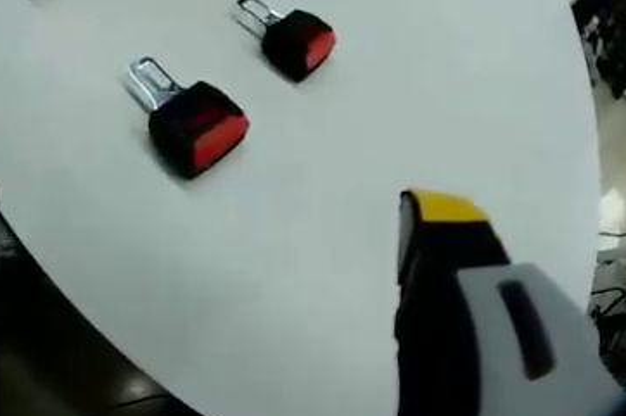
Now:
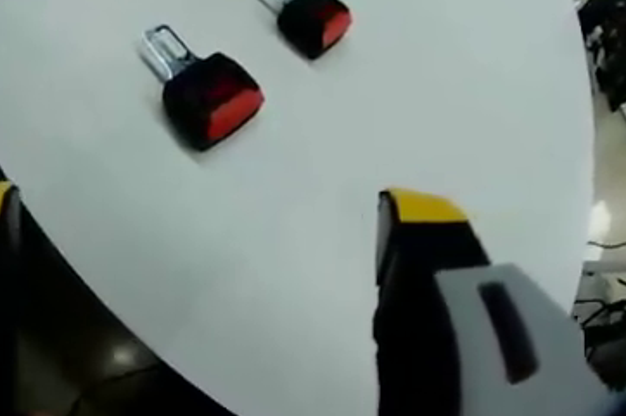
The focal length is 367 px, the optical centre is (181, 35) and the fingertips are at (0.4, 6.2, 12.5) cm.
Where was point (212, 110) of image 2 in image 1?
[197, 138]
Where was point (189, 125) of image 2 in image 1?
[176, 154]
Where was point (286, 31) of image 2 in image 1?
[270, 55]
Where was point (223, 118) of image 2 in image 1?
[209, 145]
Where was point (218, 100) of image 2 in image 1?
[203, 128]
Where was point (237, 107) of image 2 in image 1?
[223, 134]
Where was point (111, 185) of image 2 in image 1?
[101, 216]
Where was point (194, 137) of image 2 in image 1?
[181, 165]
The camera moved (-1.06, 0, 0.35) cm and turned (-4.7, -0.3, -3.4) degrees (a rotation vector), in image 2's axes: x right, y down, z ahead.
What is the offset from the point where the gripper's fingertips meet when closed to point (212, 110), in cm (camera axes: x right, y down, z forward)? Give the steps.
Match in image 1: (197, 138)
Lens distortion: small
Corrected for the turn = (197, 138) rotated by (4.7, 0.3, 3.4) degrees = (193, 107)
Parallax in x = 193 - 212 = -19 px
Pixels from centre = 193 - 181 = 12 px
Depth = (focal length * move right - pixels from centre * move ahead) / parallax = (367 * (-1.06) - 12 * 0.35) / (-19) = (-389.02 - 4.2) / (-19) = -393.22 / (-19) = 20.7 cm
Right of the camera = (x - centre x) * depth / focal length = (212 - 181) * 20.7 / 367 = 1.7 cm
Down from the camera = (y - centre y) * depth / focal length = (110 - 35) * 20.7 / 367 = 4.2 cm
Offset = (right, down, depth) - fingertips = (1.7, 4.2, 20.7) - (0.4, 6.2, 12.5) = (1.3, -2.0, 8.2) cm
Between the fingers? no
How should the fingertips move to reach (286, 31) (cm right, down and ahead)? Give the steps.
Match in image 1: (270, 55)
Lens distortion: small
Corrected for the turn = (270, 55) rotated by (4.7, 0.3, 3.4) degrees = (271, 30)
Parallax in x = 271 - 286 = -15 px
Pixels from centre = 271 - 181 = 90 px
Depth = (focal length * move right - pixels from centre * move ahead) / parallax = (367 * (-1.06) - 90 * 0.35) / (-15) = (-389.02 - 31.5) / (-15) = -420.52 / (-15) = 28.0 cm
Right of the camera ~ 8.2 cm
Down from the camera ~ -0.3 cm
Offset = (right, down, depth) - fingertips = (8.2, -0.3, 28.0) - (0.4, 6.2, 12.5) = (7.8, -6.5, 15.5) cm
Between the fingers? no
